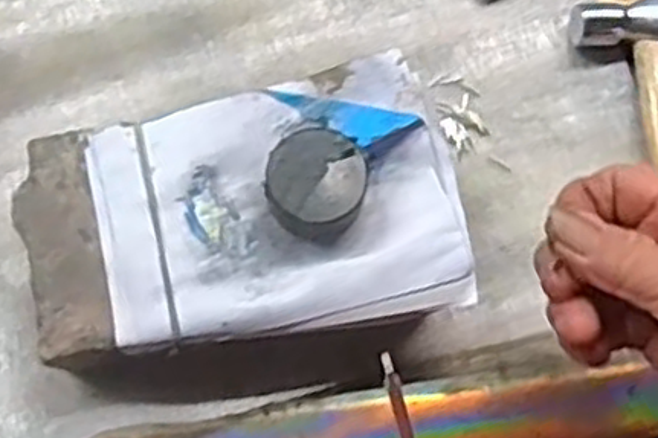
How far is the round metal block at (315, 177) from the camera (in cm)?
37.1
